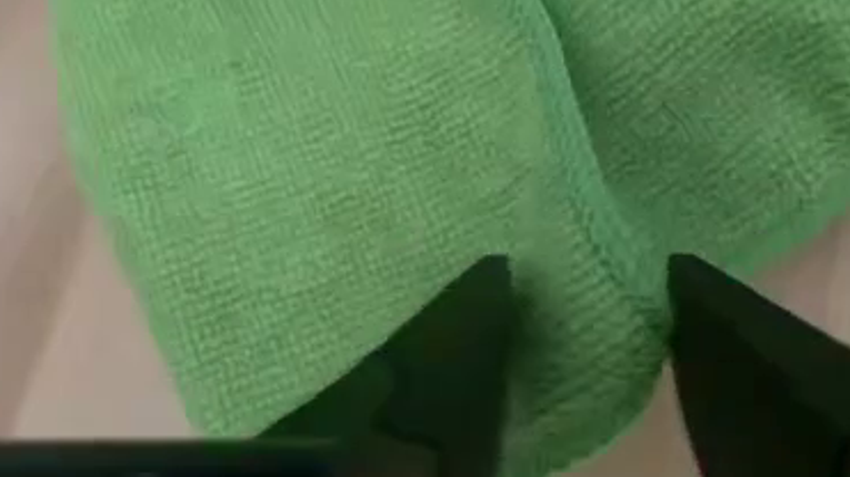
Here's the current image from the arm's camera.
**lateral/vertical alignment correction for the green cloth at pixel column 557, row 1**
Go 0.5 centimeters to the left and 3.6 centimeters up.

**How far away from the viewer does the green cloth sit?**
Estimated at 12.4 centimeters.

